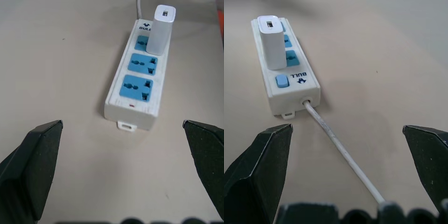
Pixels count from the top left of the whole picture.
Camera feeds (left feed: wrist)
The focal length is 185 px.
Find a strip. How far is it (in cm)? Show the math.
Position in the image: (137, 83)
Endpoints: (118, 67), (163, 79)
Size in pixels = √((163 - 118)² + (79 - 67)²) = 47 px
Physical size ≈ 5.2 cm
Depth = focal length · physical size / size in pixels = 185 · 5.2 / 47 = 20.5 cm
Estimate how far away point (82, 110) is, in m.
0.207
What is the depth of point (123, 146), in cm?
18.4
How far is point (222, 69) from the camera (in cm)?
25.3
